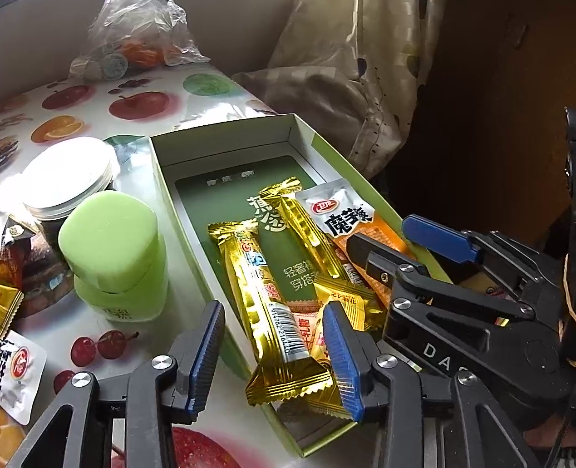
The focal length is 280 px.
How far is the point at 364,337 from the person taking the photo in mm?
93

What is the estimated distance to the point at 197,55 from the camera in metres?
0.356

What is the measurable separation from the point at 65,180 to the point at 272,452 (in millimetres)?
199

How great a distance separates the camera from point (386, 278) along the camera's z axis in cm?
13.9

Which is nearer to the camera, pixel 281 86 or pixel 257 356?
pixel 257 356

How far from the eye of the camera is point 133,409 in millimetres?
53

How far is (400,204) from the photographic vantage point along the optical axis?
33.93 inches

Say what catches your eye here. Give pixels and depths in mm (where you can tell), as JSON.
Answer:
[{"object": "clear bag", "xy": [137, 28]}, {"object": "fruit-print table", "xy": [101, 115], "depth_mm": 268}, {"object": "gold wrapped bar", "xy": [269, 310], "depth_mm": 126}, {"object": "green box", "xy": [178, 214]}, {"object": "green bottle", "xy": [115, 251], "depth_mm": 107}]

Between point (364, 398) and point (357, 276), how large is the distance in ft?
0.361

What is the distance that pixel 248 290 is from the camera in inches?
5.30

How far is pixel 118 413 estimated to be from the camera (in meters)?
0.059

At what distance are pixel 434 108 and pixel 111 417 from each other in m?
0.894

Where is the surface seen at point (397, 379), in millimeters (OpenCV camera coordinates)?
(33, 42, 69)

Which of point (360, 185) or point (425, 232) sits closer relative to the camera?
point (425, 232)

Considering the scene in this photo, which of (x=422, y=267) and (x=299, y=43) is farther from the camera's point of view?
(x=299, y=43)

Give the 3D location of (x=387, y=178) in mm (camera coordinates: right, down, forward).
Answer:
(320, -177, 839)

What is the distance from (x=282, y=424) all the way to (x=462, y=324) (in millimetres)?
87

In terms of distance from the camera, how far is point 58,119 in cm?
24.9
